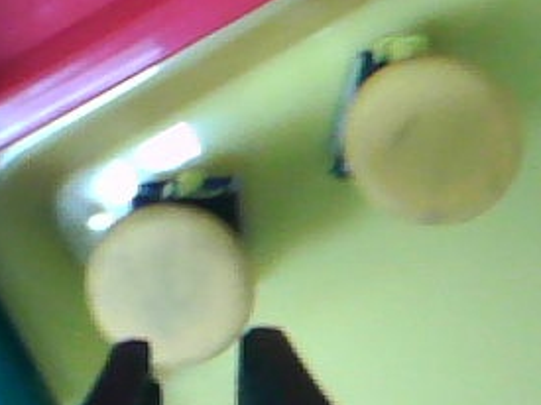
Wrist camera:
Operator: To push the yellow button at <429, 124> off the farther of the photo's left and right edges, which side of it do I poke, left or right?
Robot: right
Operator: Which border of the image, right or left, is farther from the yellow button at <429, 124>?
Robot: left
